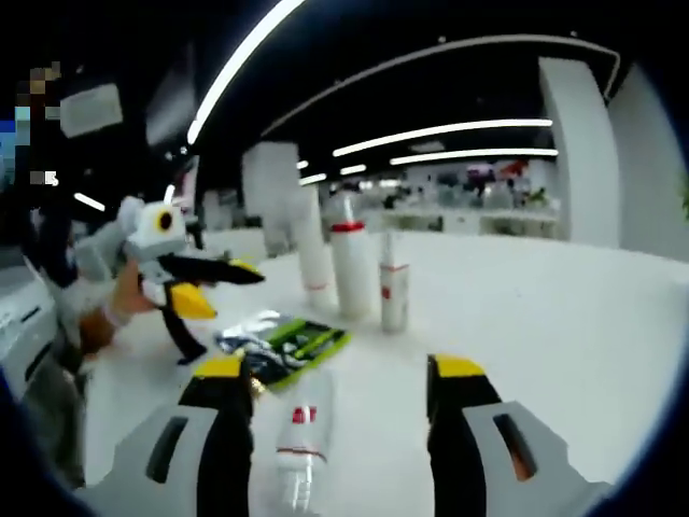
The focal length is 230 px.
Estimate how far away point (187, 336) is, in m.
0.23
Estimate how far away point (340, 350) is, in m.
0.24
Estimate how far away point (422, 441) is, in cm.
11.5
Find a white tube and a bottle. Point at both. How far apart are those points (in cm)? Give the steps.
White tube: at (305, 215), depth ≈ 34.3 cm
Bottle: at (303, 449), depth ≈ 10.2 cm
Difference in the image plane ≈ 18.5 cm
Depth difference = 34.3 − 10.2 = 24.1 cm
Distance = √(difference in the image plane² + depth difference²) = √(18.5² + 24.1²) = 30.4 cm
